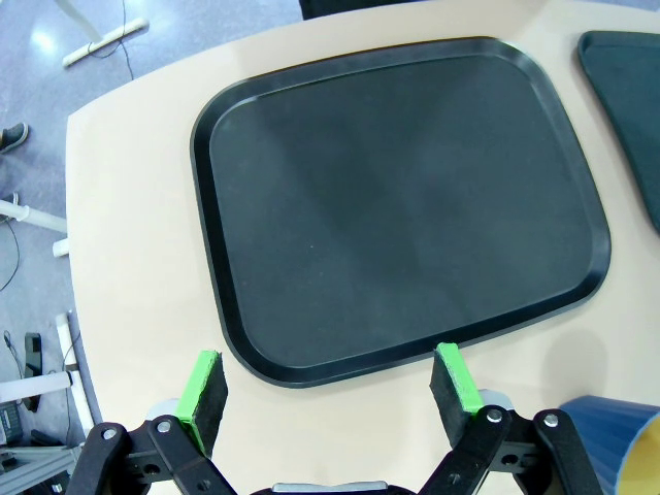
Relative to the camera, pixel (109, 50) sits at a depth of 1391 mm.
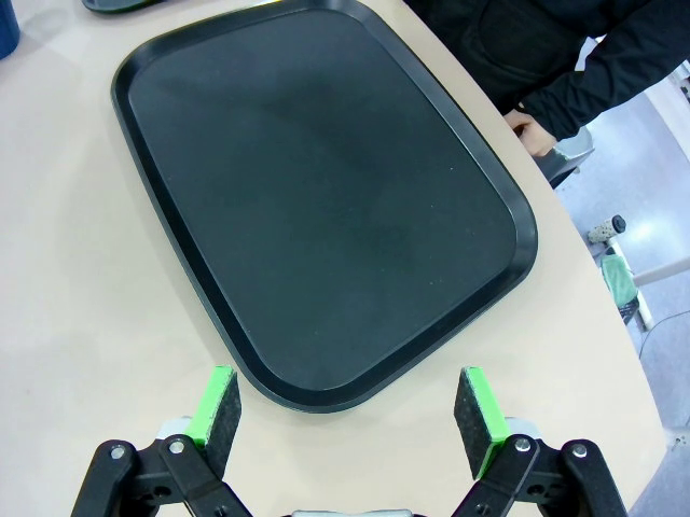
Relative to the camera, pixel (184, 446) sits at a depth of 88 mm.
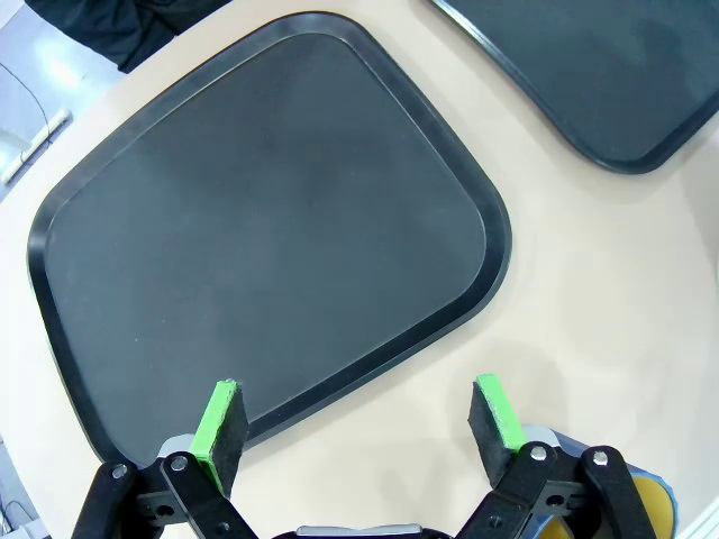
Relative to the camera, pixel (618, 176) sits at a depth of 247 mm.
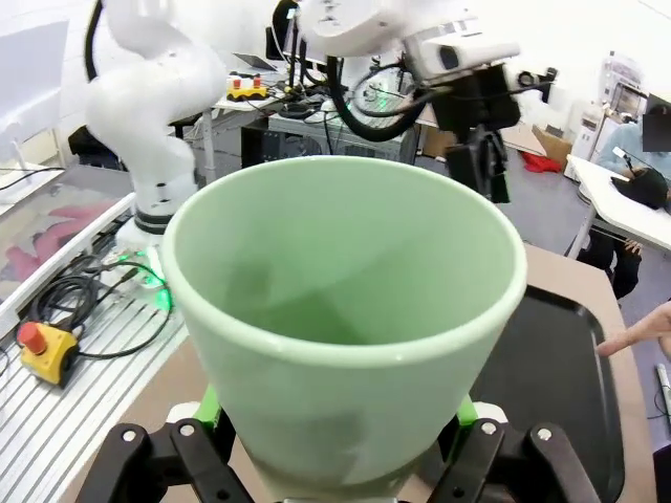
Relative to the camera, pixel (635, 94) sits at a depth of 3105 mm.
